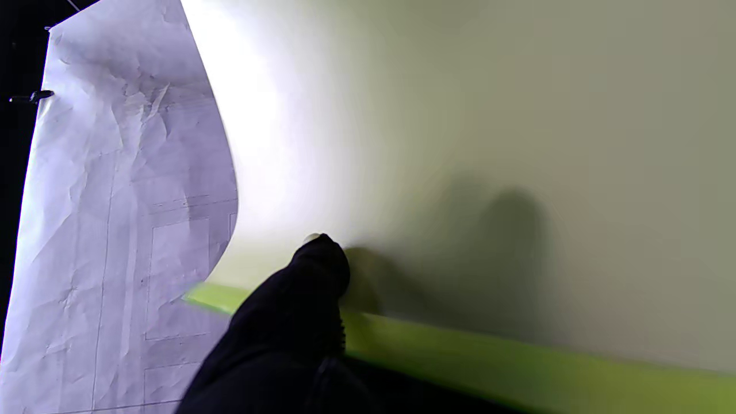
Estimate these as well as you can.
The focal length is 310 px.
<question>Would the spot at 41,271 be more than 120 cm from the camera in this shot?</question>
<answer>Nope</answer>
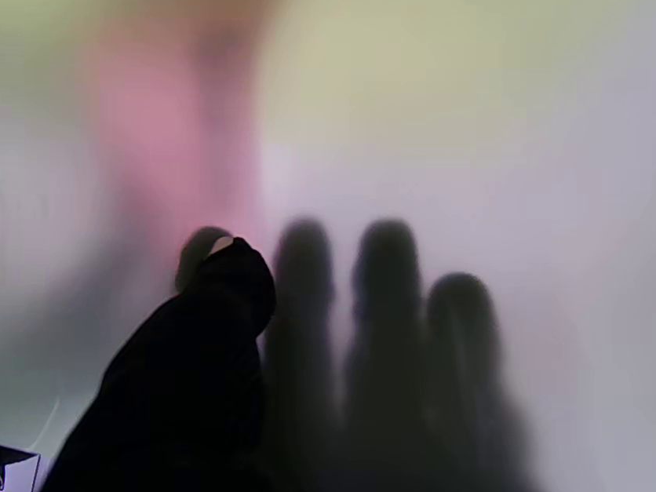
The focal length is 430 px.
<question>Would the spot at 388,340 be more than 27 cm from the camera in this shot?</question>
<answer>Nope</answer>
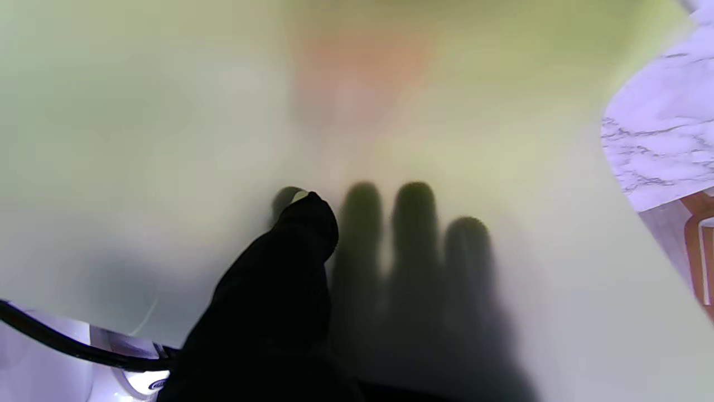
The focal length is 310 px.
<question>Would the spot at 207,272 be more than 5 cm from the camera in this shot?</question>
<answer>Yep</answer>
